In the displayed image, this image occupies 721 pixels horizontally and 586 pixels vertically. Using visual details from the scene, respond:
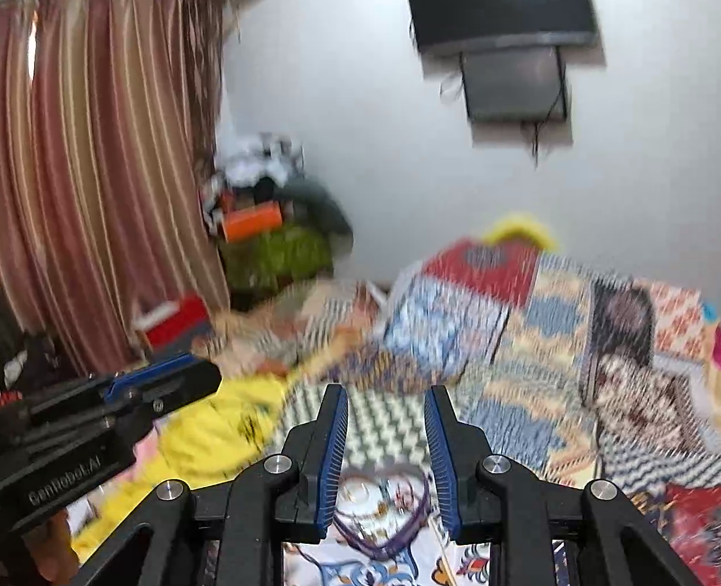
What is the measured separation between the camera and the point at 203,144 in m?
1.91

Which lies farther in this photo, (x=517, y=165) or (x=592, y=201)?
(x=517, y=165)

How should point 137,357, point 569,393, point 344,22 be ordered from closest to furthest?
point 569,393 → point 344,22 → point 137,357

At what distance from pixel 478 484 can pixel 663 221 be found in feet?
4.90

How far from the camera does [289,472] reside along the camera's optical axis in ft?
0.24

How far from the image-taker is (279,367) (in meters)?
0.89

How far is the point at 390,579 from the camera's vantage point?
23.8 centimetres

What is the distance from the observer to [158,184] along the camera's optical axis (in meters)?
1.63

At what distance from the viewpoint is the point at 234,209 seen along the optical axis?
1.63 metres

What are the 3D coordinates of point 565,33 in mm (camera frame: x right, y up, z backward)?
(704, 945, -863)

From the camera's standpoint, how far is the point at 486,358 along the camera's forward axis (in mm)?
607

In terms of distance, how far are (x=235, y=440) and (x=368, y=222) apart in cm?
143.1

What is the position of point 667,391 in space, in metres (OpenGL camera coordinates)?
(0.537, -0.168, -0.436)

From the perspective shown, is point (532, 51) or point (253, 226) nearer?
point (532, 51)

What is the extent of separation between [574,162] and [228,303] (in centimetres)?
182.5

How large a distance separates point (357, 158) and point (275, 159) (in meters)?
0.40

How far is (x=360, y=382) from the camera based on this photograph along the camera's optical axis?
605 mm
